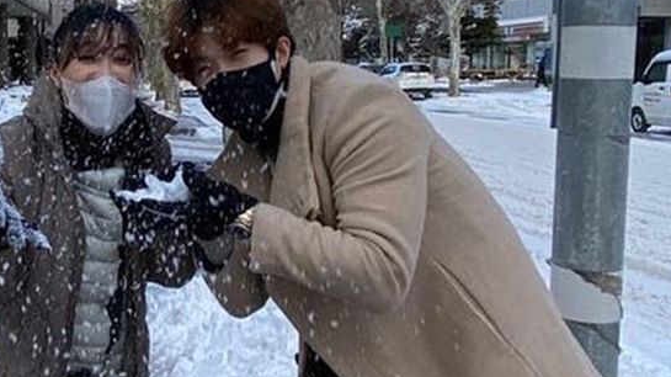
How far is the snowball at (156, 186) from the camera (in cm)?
234.4
